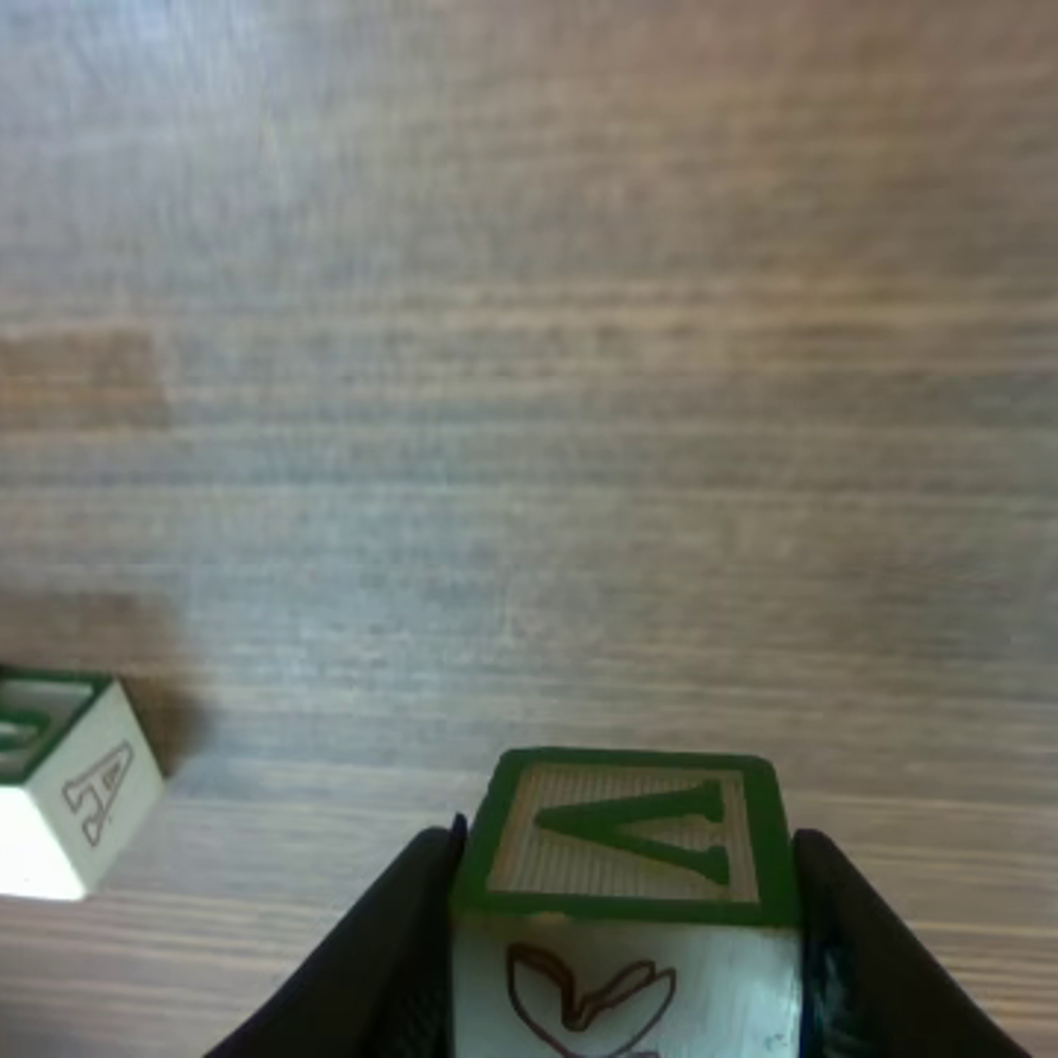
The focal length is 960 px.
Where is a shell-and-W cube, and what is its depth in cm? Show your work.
Location: (624, 891)
Edges: (454, 903), (797, 903)
Size in pixels = 797 - 454 = 343 px
True size ≈ 2.9 cm
Distance = focal length × true size / size in pixels = 960 × 2.9 / 343 = 8.1 cm
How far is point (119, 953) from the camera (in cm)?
24.2
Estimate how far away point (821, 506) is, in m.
0.144
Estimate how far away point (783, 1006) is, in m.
0.079
